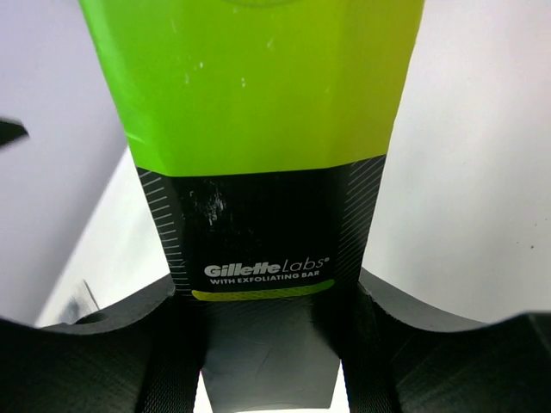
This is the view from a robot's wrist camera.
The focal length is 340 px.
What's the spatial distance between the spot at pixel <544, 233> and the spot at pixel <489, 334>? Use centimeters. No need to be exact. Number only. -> 28
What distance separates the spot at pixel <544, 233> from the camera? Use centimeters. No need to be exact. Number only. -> 25
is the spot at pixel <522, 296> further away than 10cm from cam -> Yes.
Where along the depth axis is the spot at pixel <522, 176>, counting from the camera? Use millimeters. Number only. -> 278
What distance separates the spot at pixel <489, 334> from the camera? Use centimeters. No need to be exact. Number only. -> 4
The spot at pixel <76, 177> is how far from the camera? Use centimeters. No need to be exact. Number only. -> 74
